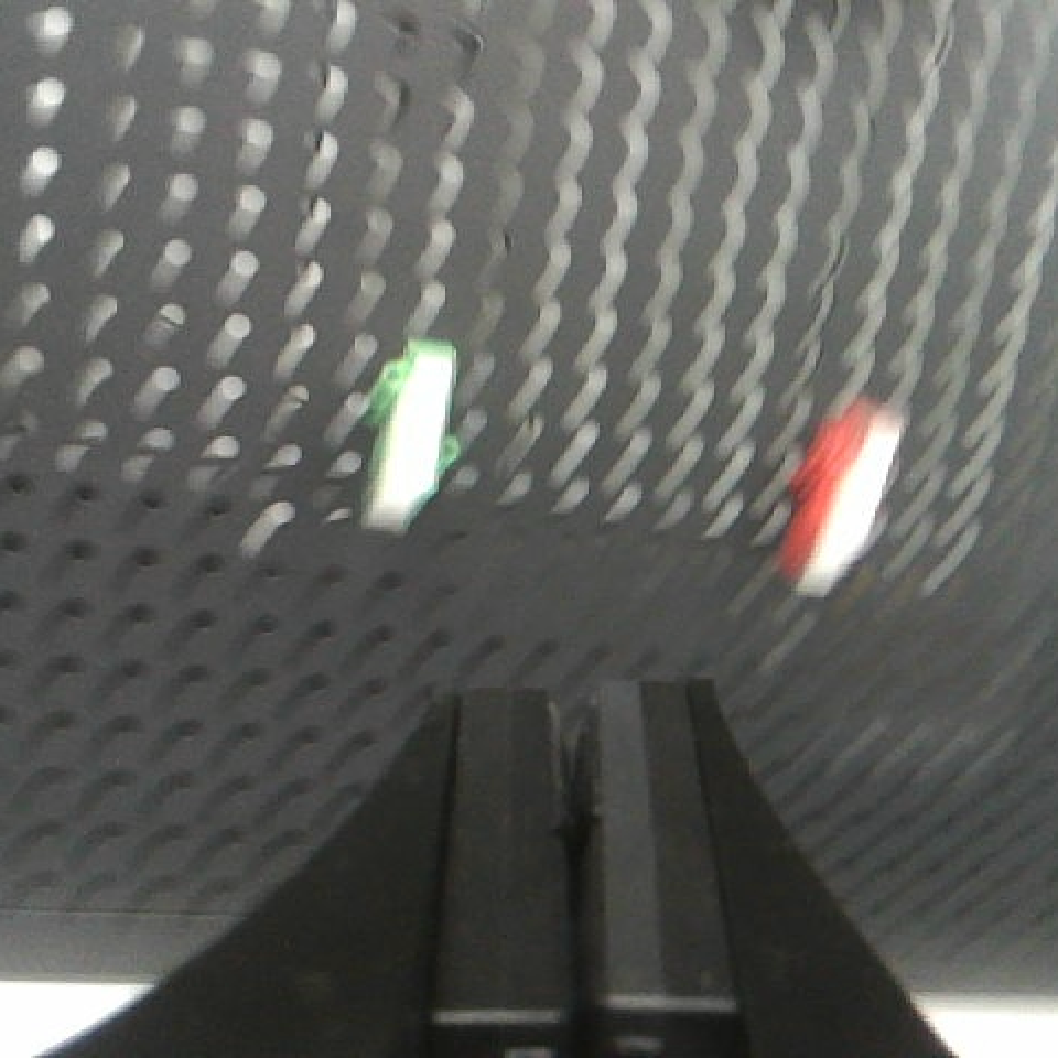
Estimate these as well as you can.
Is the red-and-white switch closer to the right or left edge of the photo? Right.
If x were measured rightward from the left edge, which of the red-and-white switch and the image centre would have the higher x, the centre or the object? The object.
